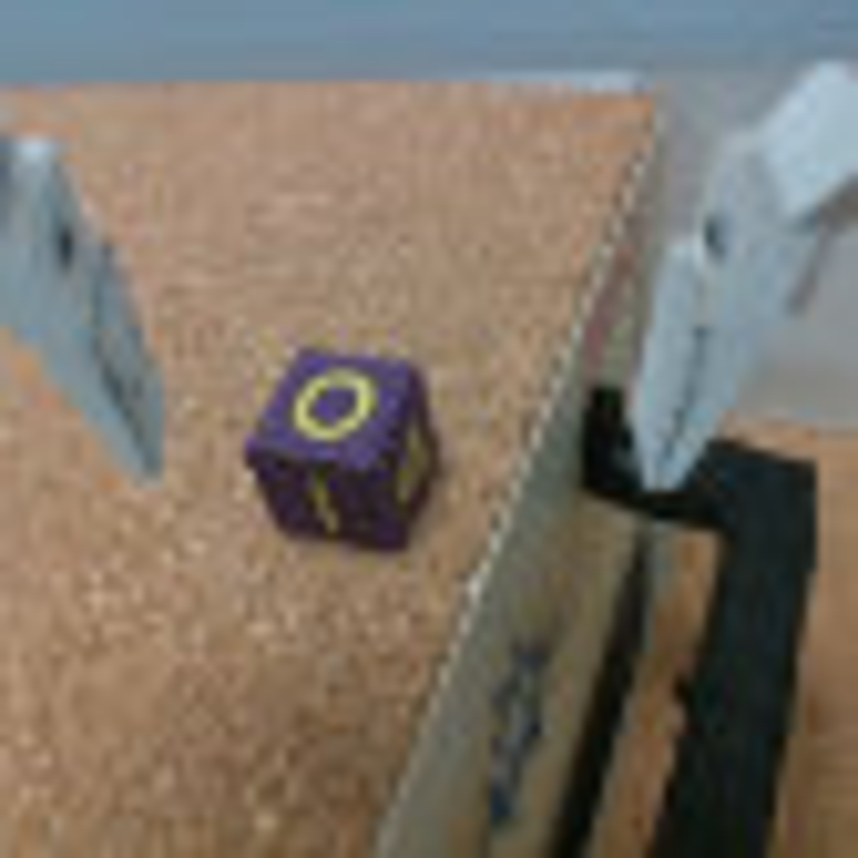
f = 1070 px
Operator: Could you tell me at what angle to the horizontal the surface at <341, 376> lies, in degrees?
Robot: 1
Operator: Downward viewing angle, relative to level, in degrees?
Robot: 46
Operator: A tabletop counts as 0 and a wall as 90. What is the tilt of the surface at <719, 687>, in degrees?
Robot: 2
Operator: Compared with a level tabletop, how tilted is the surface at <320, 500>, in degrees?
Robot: 90
